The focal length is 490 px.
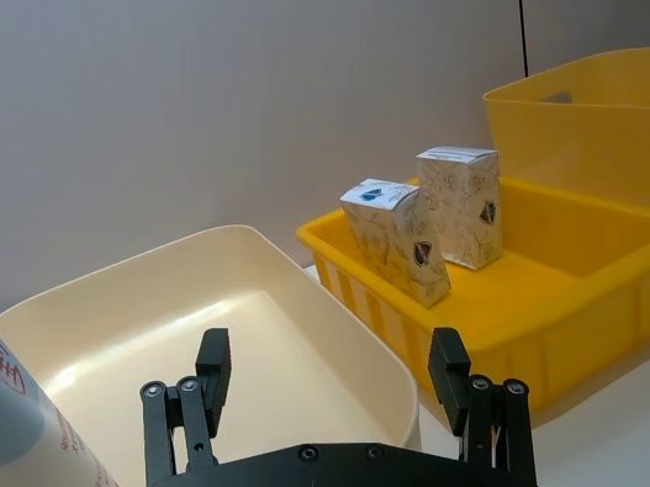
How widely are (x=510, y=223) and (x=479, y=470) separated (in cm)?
33.9

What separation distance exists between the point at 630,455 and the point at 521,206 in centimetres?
21.4

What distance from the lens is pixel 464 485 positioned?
11.5 cm

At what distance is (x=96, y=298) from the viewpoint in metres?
0.444

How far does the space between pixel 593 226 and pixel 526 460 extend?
0.264 meters

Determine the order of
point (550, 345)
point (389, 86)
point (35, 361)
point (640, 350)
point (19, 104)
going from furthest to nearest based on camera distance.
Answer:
point (389, 86)
point (35, 361)
point (19, 104)
point (640, 350)
point (550, 345)

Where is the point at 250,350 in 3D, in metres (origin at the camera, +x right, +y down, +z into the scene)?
(-0.063, 0.091, 0.408)

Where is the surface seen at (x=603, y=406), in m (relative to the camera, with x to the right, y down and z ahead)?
(0.157, 0.092, 0.274)

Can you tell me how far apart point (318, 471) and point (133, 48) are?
397 millimetres

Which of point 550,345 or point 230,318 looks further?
point 230,318

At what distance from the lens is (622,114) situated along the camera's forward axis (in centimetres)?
37.5

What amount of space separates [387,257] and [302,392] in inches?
4.76

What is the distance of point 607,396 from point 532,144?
275 millimetres

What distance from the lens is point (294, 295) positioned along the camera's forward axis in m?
0.381

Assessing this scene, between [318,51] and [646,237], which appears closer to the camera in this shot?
[646,237]

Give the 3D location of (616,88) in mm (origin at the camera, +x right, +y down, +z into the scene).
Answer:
(345, -184, 581)

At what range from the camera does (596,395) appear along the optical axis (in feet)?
0.923

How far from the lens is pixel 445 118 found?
21.84 inches

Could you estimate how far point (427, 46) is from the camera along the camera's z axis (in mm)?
518

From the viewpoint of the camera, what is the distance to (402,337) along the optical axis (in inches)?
12.47

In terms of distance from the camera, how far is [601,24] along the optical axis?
60.6 cm

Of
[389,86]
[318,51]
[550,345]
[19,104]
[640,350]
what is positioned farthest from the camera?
[389,86]
